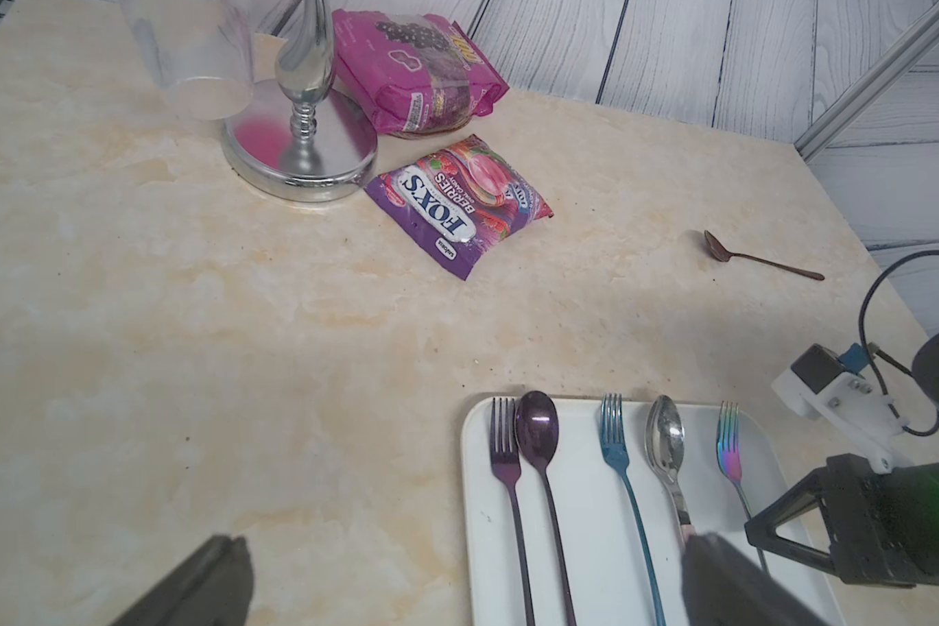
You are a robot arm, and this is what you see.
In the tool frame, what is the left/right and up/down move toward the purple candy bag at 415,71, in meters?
0.029 m left / 0.053 m up
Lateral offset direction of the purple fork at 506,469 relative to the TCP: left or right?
right
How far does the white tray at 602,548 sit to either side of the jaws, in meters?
0.114 m right
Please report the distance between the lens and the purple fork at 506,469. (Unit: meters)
0.337 m
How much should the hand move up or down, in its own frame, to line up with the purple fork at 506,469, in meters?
0.182 m down
